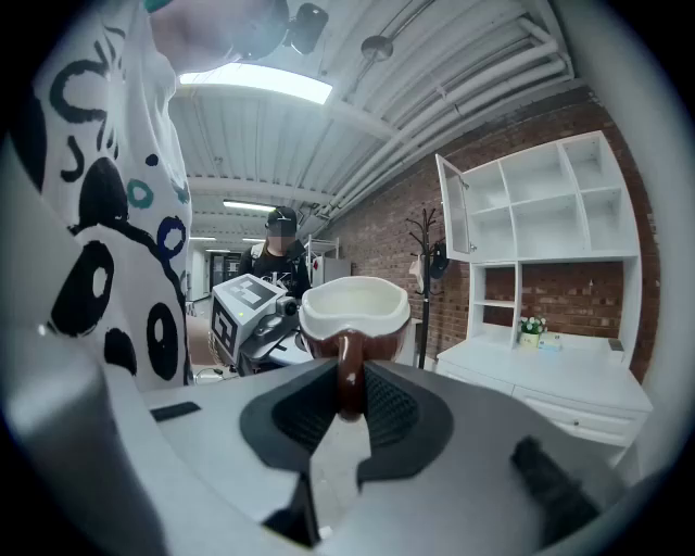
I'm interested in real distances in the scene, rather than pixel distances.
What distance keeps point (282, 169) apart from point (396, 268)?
2.631 m

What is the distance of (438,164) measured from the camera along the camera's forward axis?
0.813 metres

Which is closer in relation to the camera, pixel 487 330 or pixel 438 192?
pixel 487 330

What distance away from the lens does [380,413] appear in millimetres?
76

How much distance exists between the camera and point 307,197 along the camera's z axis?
10.735ft

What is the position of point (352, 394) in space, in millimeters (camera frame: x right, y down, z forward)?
(2, 76, 91)

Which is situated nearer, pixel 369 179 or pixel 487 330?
pixel 487 330

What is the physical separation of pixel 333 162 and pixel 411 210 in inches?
61.35

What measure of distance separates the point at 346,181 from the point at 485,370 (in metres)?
3.375

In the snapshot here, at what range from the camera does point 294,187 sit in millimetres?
3126

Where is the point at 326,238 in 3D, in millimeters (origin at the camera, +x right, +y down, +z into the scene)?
(-642, -1064, 4467)

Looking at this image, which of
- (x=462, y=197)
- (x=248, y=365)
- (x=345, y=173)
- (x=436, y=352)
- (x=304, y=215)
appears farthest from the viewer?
(x=304, y=215)

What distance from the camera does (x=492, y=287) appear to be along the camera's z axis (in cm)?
101.6

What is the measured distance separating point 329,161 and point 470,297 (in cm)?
270.5

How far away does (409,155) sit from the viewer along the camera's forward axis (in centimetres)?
161.0

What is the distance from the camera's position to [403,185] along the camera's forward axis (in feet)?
6.425

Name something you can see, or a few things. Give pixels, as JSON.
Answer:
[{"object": "cup", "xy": [354, 310]}]

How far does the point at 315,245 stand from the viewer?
3621mm
